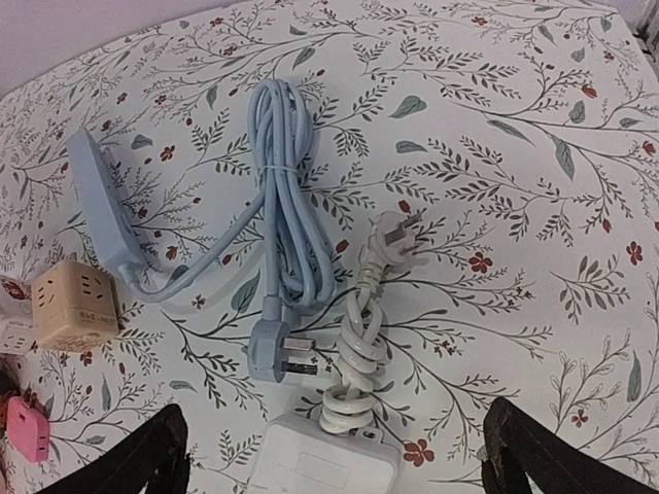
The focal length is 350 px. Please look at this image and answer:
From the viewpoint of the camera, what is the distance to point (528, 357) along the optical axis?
0.621 ft

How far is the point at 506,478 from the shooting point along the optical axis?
0.075m

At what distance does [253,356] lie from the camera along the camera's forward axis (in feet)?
0.586

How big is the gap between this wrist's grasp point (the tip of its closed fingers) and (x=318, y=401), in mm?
122

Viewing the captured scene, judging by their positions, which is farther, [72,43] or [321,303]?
[72,43]

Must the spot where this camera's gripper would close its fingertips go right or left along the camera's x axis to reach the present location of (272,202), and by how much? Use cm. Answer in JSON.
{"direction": "left", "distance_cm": 3.8}

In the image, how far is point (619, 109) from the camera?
22.5 centimetres

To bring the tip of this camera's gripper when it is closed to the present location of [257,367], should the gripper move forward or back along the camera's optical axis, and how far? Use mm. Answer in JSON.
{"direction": "forward", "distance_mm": 85}

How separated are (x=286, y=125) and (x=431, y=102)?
11.8 cm

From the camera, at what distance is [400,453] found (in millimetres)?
187

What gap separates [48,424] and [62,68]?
0.551 meters

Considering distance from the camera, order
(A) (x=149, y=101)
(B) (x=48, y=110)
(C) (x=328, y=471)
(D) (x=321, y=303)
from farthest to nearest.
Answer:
(B) (x=48, y=110)
(A) (x=149, y=101)
(D) (x=321, y=303)
(C) (x=328, y=471)

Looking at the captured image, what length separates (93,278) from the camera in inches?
9.32

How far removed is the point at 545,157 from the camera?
0.226 meters

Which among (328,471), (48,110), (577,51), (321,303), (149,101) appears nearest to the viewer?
(328,471)

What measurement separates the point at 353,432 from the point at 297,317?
8.2 centimetres

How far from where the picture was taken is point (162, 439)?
7.8 cm

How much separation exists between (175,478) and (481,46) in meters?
0.364

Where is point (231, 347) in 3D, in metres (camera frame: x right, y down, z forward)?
(-0.068, 0.070, 0.228)

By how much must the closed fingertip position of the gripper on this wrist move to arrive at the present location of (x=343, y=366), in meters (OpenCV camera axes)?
(0.005, 0.012, 0.085)

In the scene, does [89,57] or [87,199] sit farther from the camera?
[89,57]

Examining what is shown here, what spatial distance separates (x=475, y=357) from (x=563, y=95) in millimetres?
233

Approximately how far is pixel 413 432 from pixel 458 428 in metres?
0.028

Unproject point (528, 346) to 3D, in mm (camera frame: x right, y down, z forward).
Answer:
(125, 64, 191)

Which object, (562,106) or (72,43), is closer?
(562,106)

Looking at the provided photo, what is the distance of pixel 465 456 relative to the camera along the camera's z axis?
0.178 metres

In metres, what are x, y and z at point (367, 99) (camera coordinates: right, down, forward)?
(0.030, -0.119, 0.269)
